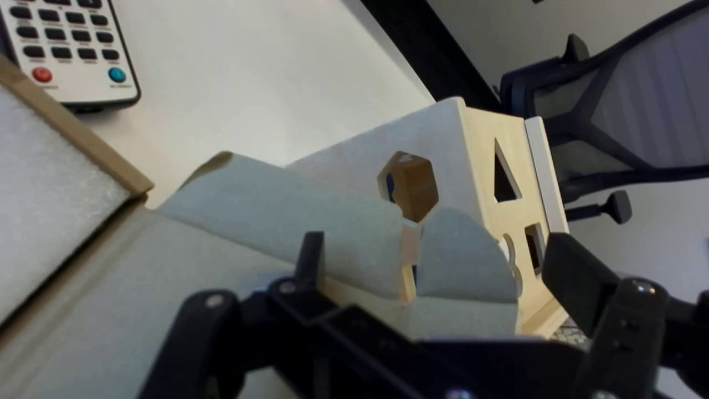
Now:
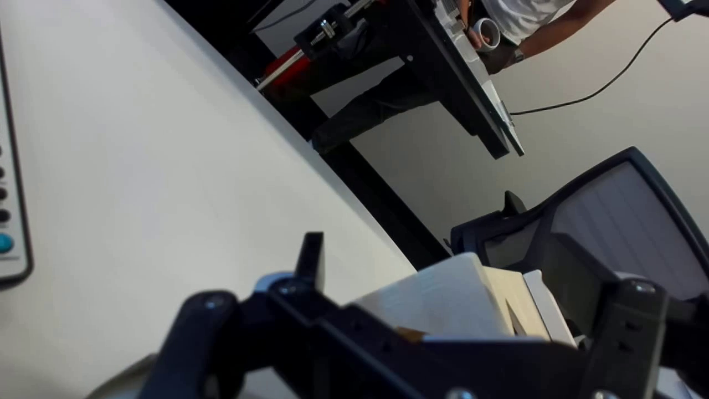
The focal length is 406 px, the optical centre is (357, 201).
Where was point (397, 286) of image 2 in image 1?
[401, 122]
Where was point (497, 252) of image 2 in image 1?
[547, 101]
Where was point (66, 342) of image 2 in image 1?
[168, 148]
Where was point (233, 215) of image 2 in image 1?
[277, 57]
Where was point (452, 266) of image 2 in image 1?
[442, 108]
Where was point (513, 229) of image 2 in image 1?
[567, 78]
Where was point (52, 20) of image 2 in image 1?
out of view
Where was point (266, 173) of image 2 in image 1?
[305, 17]
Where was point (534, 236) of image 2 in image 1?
[589, 87]
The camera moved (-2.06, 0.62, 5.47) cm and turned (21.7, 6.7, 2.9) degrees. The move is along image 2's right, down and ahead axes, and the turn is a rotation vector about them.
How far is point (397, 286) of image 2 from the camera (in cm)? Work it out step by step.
In image 1: (401, 122)
Lens distortion: small
With the camera's turn undone = (401, 122) rotated by (-21.7, -6.7, -2.9) degrees = (353, 277)
Shift in x = 353 - 397 = -44 px
Pixels from centre = 353 - 357 = -4 px
Depth = (focal length * move right - pixels from centre * move ahead) / shift = (406 * (-2.06) - (-4) * 5.47) / (-44) = (-836.36 - (-21.88)) / (-44) = -814.48 / (-44) = 18.5 cm
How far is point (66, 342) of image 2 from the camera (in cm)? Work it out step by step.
In image 1: (168, 148)
Lens distortion: small
With the camera's turn undone = (168, 148) rotated by (-21.7, -6.7, -2.9) degrees = (101, 318)
Shift in x = 101 - 66 = 35 px
Pixels from centre = 101 - 357 = -256 px
Depth = (focal length * move right - pixels from centre * move ahead) / shift = (406 * (-2.06) - (-256) * 5.47) / 35 = (-836.36 - (-1400.32)) / 35 = 563.96 / 35 = 16.1 cm
